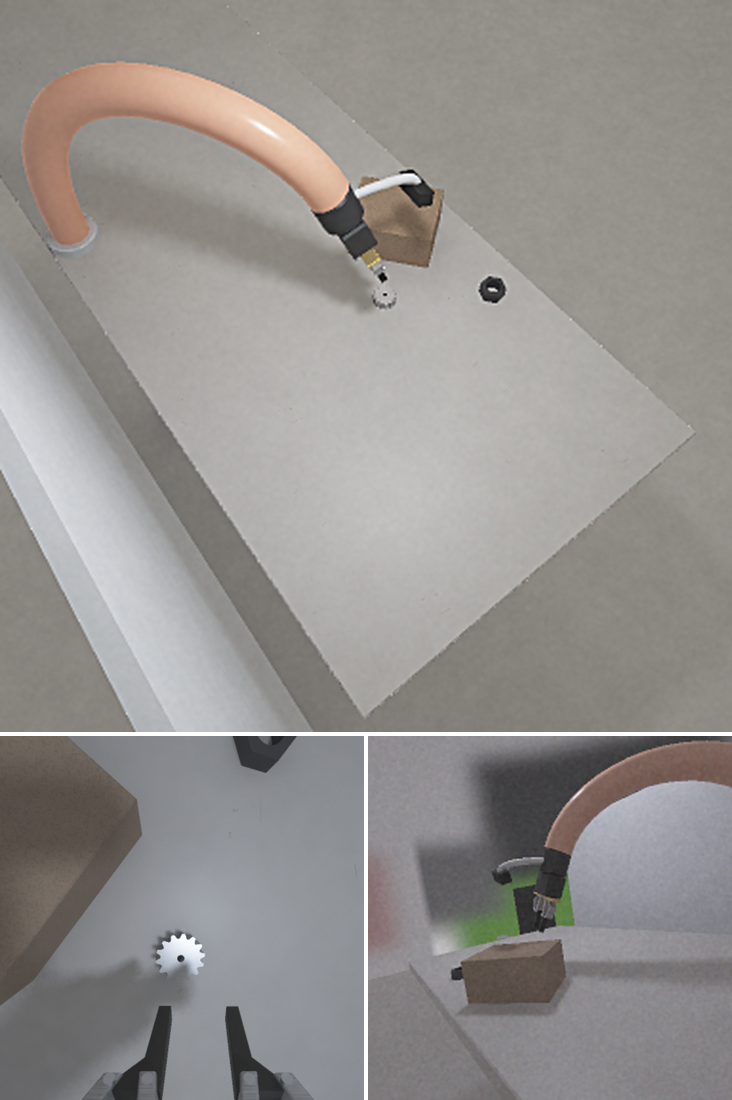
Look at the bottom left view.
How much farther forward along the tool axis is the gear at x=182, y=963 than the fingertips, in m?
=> The fingertips would draw even with the gear at x=182, y=963 after a forward move of 0.066 m.
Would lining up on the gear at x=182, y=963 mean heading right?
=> no
